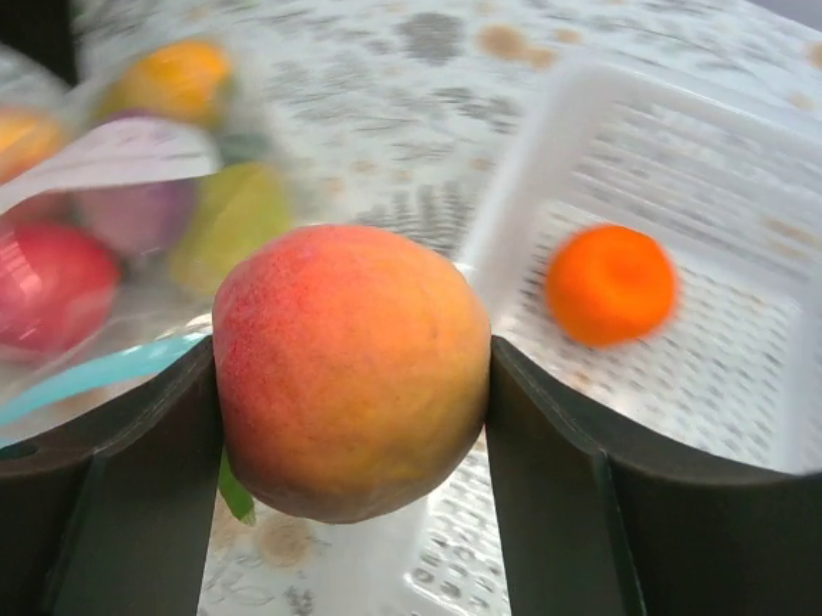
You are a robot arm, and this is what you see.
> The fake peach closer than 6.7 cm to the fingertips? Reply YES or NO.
YES
